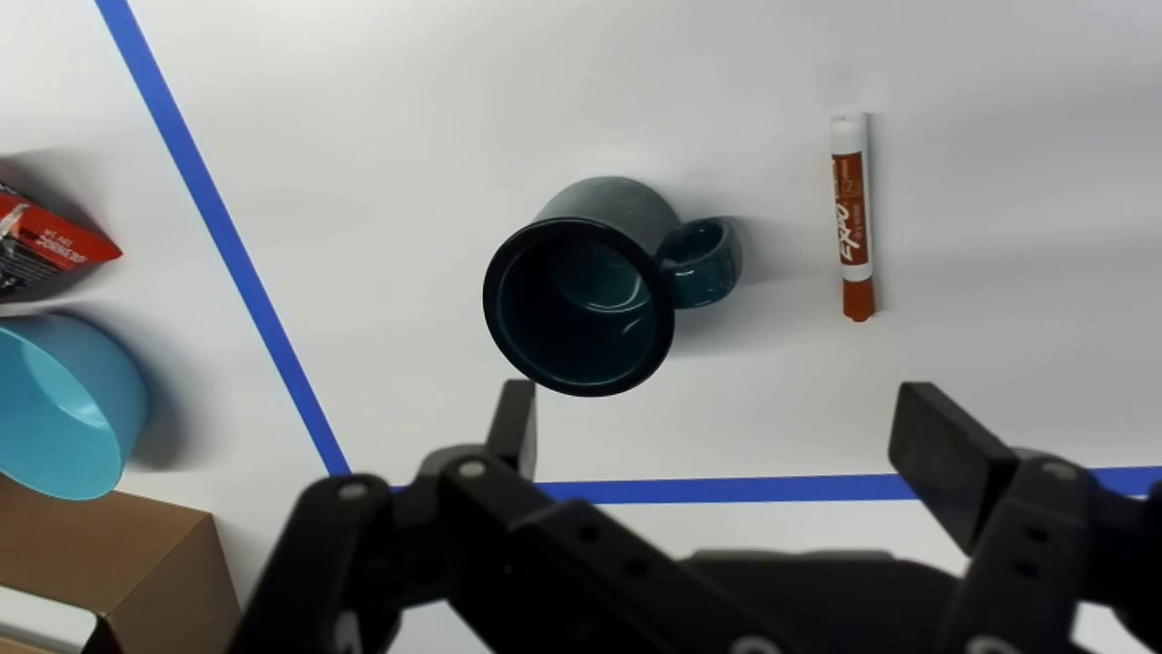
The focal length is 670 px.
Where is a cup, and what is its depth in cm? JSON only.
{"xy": [609, 204], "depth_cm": 35.0}
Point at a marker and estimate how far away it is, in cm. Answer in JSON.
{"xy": [852, 210], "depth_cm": 36.5}
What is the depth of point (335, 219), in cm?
46.1
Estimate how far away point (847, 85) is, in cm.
34.9
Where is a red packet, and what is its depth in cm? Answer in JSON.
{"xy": [55, 240], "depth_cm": 49.4}
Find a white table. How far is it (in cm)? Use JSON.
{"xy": [380, 163], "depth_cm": 43.1}
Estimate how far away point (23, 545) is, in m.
0.62
